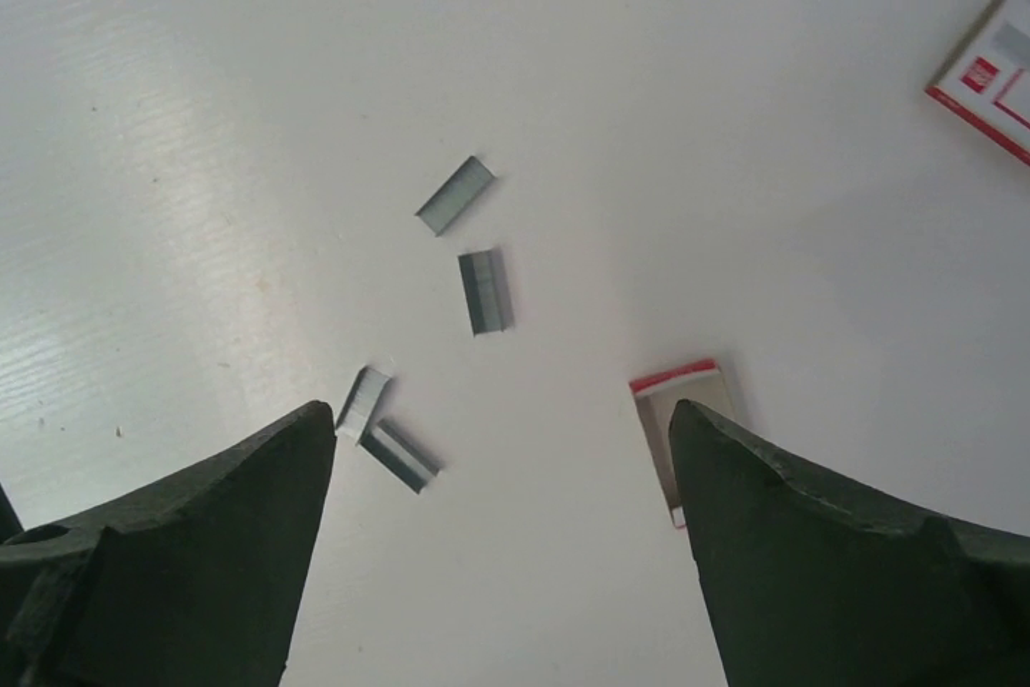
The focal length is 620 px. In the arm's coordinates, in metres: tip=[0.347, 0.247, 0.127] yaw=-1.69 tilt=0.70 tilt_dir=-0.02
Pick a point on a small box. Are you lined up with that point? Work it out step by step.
Small box: at (1023, 82)
Where the gripper would land if lowered vertically: (525, 331)
Offset right in the picture ≈ 0.186 m
Offset up in the picture ≈ 0.098 m
Picture right, in the arm's axes = (cos(yaw), sin(yaw)) = (cos(-1.69), sin(-1.69)) = (-0.119, -0.993)
Picture up, in the arm's axes = (-sin(yaw), cos(yaw)) = (0.993, -0.119)
Move = offset right × picture right + offset up × picture up = 0.186 × (-0.119, -0.993) + 0.098 × (0.993, -0.119) = (0.075, -0.196) m
Goal = tip + move = (0.347, 0.247) + (0.075, -0.196) = (0.422, 0.051) m
Length of the move = √(0.075² + (-0.196)²) = 0.210 m
Lined up (within 0.02 m)? 0.210 ≥ 0.02, so no
